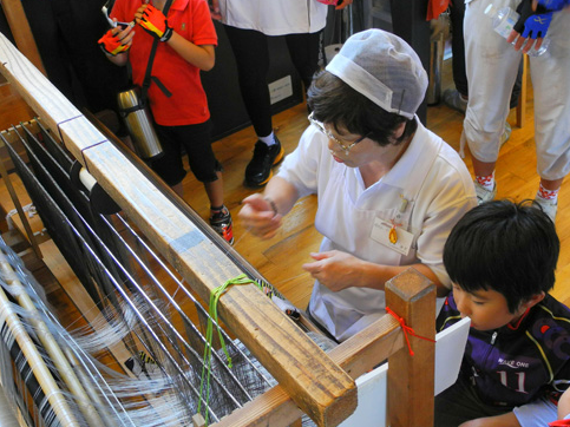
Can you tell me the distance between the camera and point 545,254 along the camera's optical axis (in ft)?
3.75

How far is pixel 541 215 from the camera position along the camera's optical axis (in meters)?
1.17

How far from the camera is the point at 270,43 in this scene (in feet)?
9.67

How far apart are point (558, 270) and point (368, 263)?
1.12 metres

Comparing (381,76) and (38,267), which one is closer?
(381,76)

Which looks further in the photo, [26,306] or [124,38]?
[124,38]

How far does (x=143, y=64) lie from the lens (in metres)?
2.12

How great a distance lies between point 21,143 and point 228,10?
979 mm

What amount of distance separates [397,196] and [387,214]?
0.17ft

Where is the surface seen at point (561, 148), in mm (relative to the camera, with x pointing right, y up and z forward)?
(929, 220, 2073)

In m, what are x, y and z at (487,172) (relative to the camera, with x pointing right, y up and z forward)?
(0.76, 0.15, 2.33)

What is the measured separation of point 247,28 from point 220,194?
636mm

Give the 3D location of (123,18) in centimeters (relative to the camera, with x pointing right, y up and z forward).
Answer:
(-54, 65, 212)

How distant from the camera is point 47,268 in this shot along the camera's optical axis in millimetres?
1961

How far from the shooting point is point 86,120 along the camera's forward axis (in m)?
1.13

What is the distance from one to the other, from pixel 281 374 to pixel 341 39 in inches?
107

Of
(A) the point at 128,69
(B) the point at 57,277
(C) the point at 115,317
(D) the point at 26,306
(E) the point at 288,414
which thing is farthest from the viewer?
(A) the point at 128,69

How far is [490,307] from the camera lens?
1169mm

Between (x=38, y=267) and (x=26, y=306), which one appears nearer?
(x=26, y=306)

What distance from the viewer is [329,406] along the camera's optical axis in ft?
2.00

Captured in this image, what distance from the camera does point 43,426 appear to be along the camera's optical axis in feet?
3.32

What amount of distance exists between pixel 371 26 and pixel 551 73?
54.5 inches

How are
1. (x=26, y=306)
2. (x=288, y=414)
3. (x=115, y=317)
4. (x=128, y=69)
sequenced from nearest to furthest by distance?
(x=288, y=414) → (x=26, y=306) → (x=115, y=317) → (x=128, y=69)
